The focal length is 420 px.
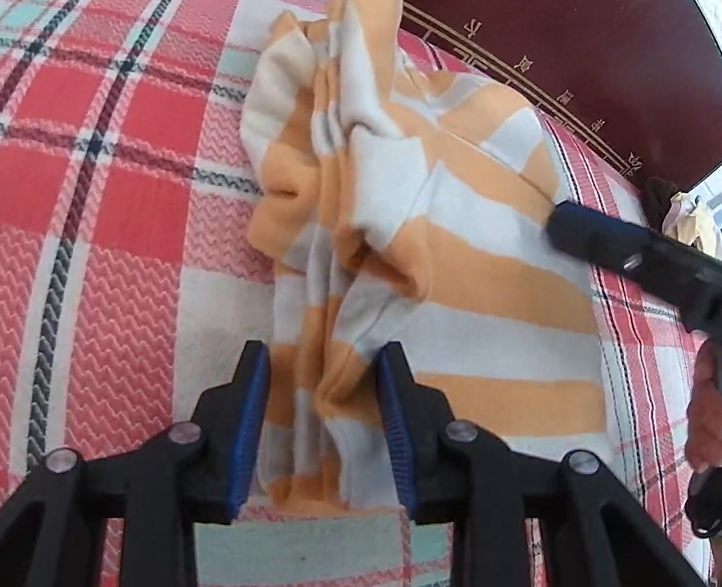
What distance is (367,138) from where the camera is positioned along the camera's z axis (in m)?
0.127

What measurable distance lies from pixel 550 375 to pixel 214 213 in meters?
0.147

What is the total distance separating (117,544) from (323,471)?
0.066m

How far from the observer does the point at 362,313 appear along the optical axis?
116 millimetres

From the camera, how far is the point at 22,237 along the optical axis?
0.104 metres

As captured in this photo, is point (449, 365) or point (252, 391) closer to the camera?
point (252, 391)

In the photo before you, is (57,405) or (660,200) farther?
(660,200)

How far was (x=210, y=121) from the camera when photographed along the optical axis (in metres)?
0.161

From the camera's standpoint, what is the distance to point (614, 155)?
481 millimetres

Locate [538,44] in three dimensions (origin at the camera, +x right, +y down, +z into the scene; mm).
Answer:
(186, -243, 337)

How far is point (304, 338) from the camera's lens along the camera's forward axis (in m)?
0.123

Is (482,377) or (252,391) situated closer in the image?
(252,391)

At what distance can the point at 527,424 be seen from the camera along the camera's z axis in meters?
0.139

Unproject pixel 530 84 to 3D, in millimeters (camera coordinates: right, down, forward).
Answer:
(189, -219, 383)

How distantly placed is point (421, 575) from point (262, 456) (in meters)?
0.079

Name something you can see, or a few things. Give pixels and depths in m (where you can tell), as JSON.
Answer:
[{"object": "orange-and-white striped garment", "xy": [433, 231]}, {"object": "red plaid bed cover", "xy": [1, 204], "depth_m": 0.102}]

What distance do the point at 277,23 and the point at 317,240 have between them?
10.4 cm

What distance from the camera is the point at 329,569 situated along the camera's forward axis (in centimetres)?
11.7
